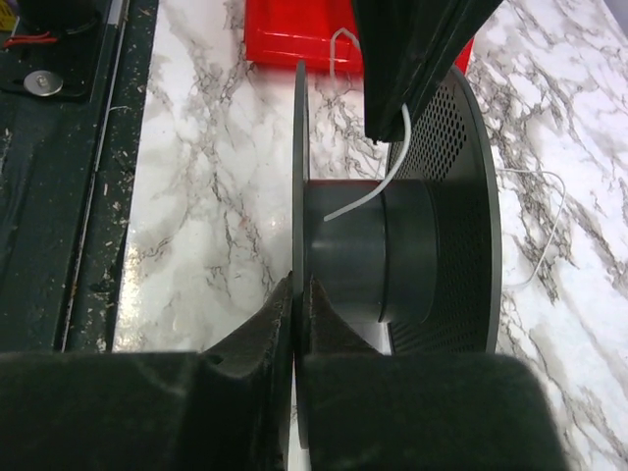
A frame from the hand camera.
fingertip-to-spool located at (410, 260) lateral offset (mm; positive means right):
50
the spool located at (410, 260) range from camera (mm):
179
